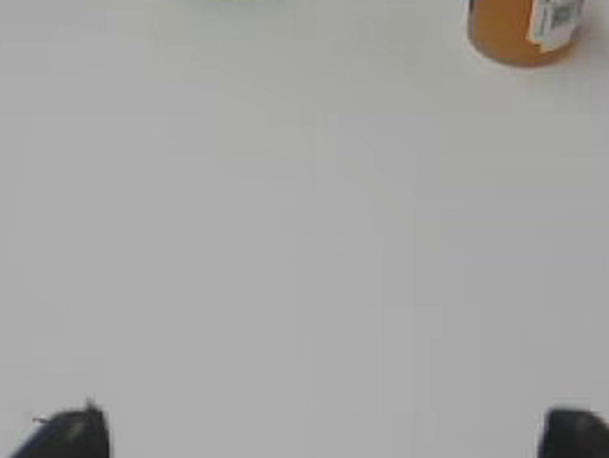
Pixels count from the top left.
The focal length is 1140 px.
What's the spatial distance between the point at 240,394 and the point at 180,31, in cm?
Just about 20.2 cm.
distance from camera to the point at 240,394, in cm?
Looks like 39.7 cm.
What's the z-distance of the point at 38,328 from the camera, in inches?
Somewhere near 16.3 in.
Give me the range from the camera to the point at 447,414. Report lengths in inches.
The depth is 15.5 in.
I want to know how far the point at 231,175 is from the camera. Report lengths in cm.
Looks like 46.7 cm.
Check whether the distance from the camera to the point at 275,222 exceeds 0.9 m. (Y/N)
N
